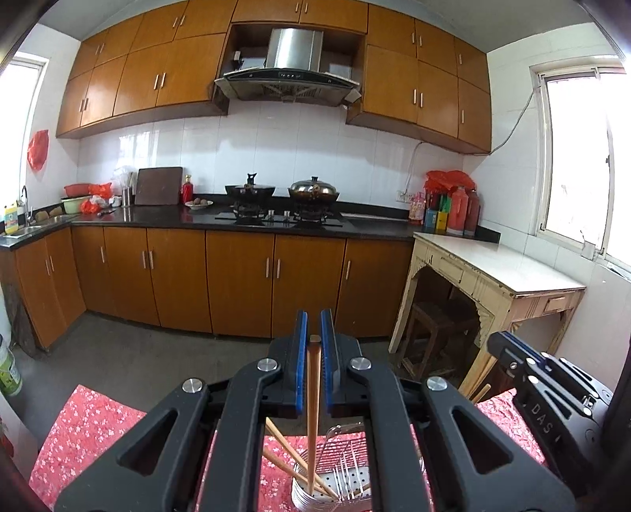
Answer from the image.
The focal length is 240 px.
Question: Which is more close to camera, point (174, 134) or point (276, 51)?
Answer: Point (276, 51), by the look of it.

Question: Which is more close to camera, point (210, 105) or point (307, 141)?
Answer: Point (210, 105), by the look of it.

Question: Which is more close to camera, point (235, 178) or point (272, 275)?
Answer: Point (272, 275), by the look of it.

